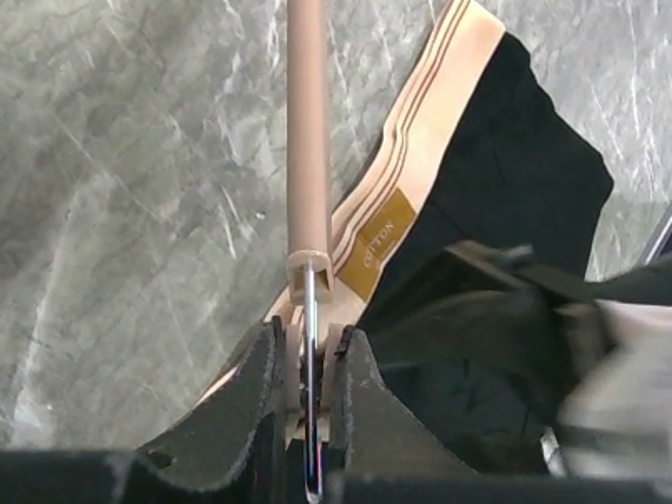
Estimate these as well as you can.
At what distance from the camera does the spot at (87,299) appear? The spot at (87,299) sits about 9.6 inches away.
farther from camera: the spot at (234,344) or the spot at (322,70)? The more distant is the spot at (234,344).
What distance is the spot at (322,201) from the camera at? Its depth is about 6.2 inches.
How far from the spot at (234,344) is the spot at (436,49)? ~7.4 inches
Which of the two, the spot at (436,49) or the spot at (527,19), is further from the camera? My answer is the spot at (527,19).
What distance separates the spot at (527,19) from the spot at (367,426)? Around 15.2 inches.
How far from the camera would you say the spot at (367,426) is? It's roughly 3.5 inches from the lens.
